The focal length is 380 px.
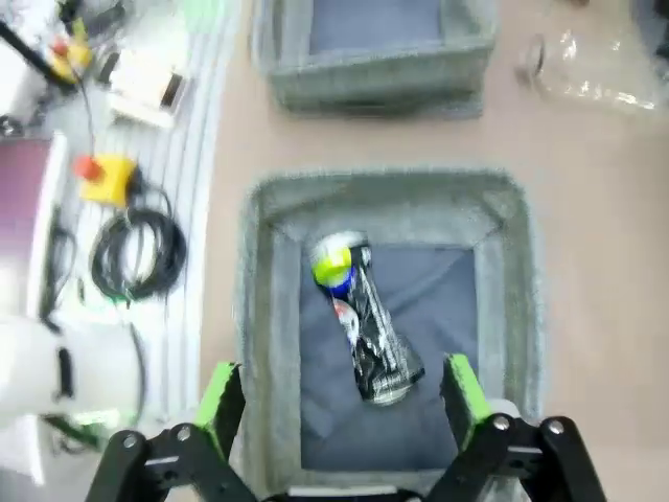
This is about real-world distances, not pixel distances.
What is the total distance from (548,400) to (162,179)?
59.3cm

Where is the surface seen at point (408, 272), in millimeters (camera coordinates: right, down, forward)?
(66, 12, 335)

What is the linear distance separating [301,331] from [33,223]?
542 mm

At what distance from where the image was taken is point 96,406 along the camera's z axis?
39.5cm

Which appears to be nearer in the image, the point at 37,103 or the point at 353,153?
the point at 353,153

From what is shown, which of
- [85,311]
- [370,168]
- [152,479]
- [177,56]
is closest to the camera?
[152,479]

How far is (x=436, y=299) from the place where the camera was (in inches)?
12.90

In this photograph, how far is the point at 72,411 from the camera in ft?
1.174

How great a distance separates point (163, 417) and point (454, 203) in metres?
0.471

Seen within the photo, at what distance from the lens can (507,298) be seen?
30.5 centimetres

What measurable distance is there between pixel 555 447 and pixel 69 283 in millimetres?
665

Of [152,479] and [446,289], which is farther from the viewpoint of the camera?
[446,289]

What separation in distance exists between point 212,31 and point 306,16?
0.968 ft

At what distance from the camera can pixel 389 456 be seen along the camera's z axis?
0.304m

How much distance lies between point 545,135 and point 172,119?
21.12 inches

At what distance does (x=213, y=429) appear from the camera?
10.2cm

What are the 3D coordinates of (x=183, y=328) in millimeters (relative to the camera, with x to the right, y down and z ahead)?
(-214, 99, 499)

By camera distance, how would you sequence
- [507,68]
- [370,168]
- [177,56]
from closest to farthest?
[370,168] < [507,68] < [177,56]

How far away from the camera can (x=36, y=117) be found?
0.610m

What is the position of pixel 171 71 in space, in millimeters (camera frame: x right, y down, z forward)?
(-274, -314, 542)

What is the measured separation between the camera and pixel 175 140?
557 millimetres

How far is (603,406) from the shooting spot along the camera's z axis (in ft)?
0.954

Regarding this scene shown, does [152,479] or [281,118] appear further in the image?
[281,118]
